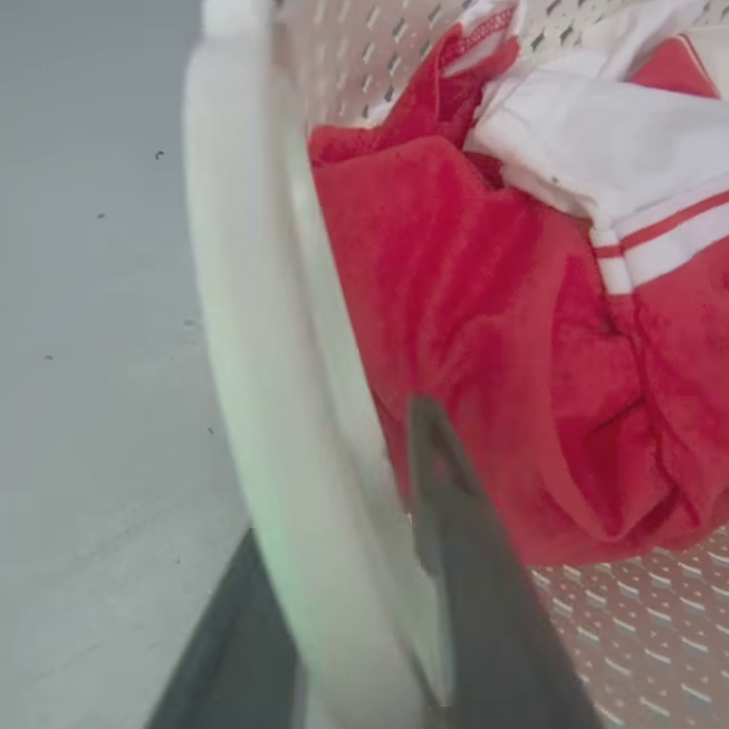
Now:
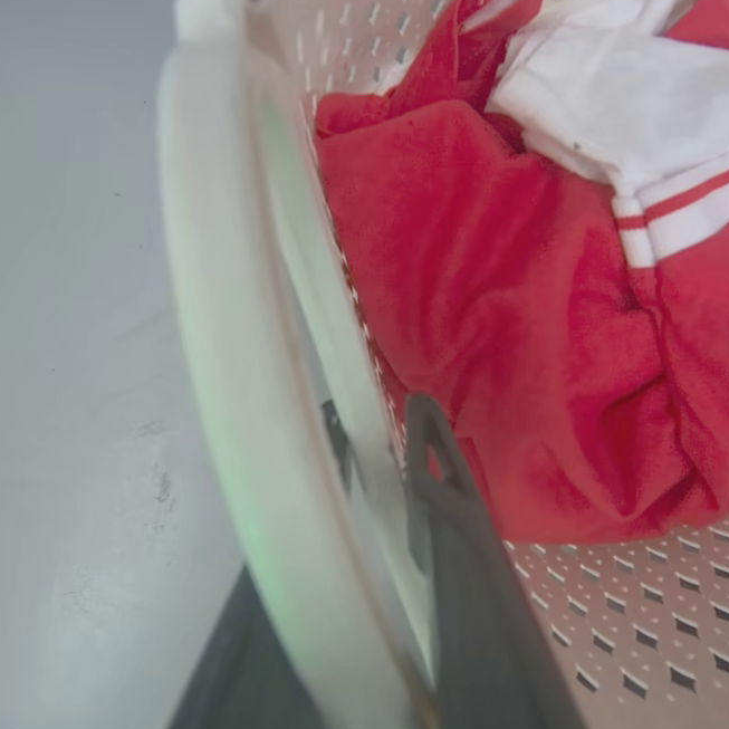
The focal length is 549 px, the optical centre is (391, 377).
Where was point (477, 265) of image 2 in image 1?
moved
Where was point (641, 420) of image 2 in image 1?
moved
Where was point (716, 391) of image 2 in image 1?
moved
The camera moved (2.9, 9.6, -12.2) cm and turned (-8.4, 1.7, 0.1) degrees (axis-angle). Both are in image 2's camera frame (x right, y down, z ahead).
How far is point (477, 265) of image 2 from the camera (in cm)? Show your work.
Same point in image 1: it moved, so can't triangulate
Depth by eye ≈ 17.0 cm
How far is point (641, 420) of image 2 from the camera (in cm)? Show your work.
Same point in image 1: it moved, so can't triangulate
Depth by eye ≈ 15.9 cm
